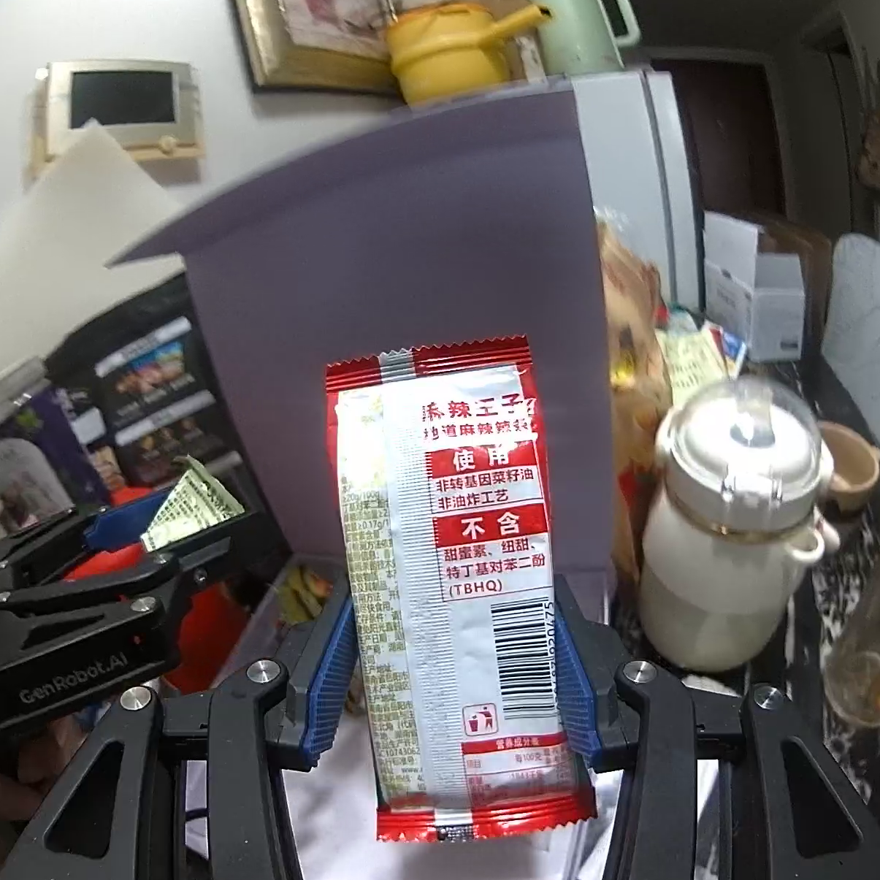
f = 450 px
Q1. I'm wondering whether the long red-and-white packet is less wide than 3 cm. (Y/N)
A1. N.

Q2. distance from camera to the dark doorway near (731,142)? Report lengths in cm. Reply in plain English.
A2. I'd estimate 220.1 cm.

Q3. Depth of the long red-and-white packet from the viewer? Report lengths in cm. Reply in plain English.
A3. 11.0 cm or so.

